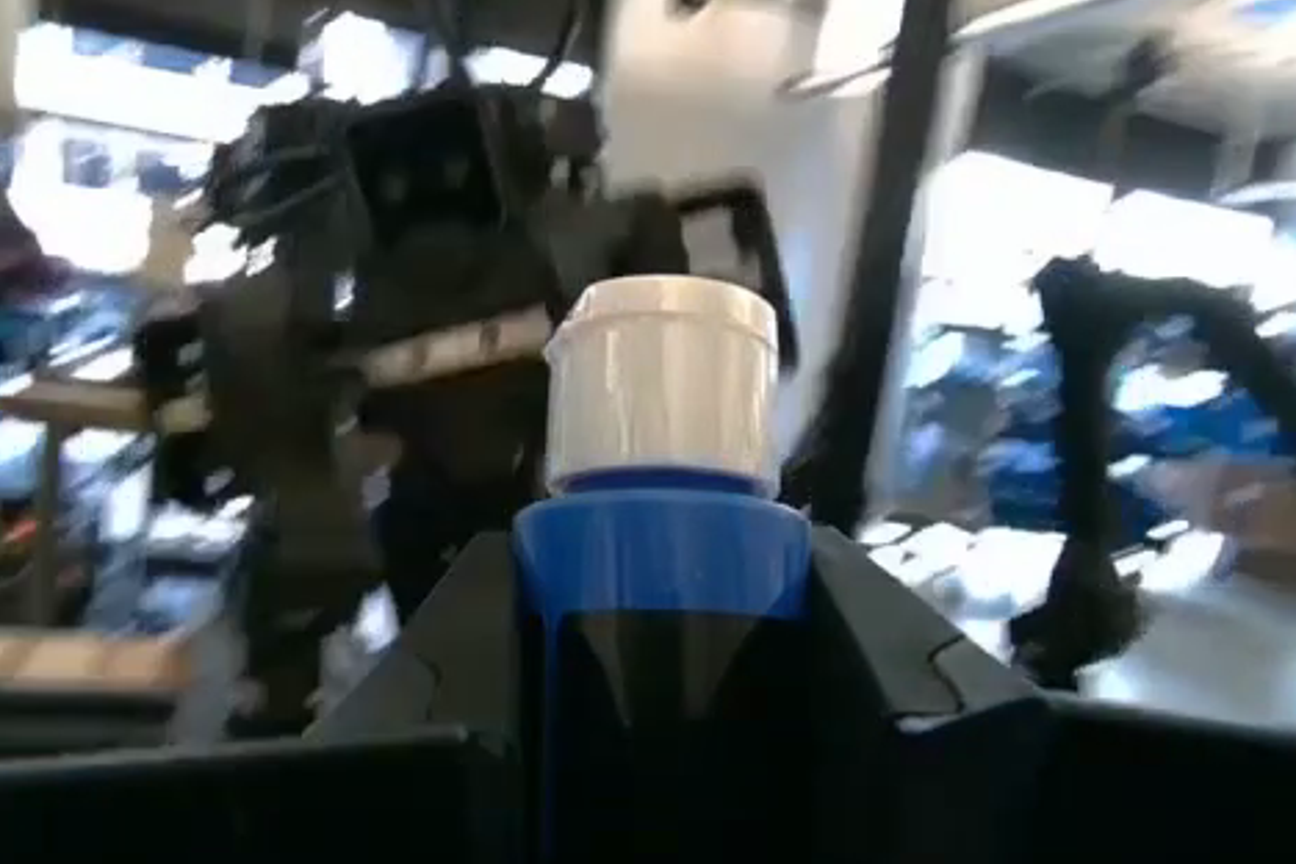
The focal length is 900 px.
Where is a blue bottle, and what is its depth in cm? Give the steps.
Location: (666, 549)
Endpoints: (527, 596), (804, 596)
Size in the image = 804 - 527 = 277 px
Real size ≈ 2.7 cm
Depth = focal length × real size / size in the image = 900 × 2.7 / 277 = 8.8 cm
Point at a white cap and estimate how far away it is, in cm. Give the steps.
Location: (666, 342)
Endpoints: (552, 384), (774, 384)
Size in the image = 774 - 552 = 222 px
Real size ≈ 2.4 cm
Depth = focal length × real size / size in the image = 900 × 2.4 / 222 = 9.7 cm
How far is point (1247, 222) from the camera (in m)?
4.796
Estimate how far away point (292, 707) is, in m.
0.557
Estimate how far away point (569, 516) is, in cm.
9.1
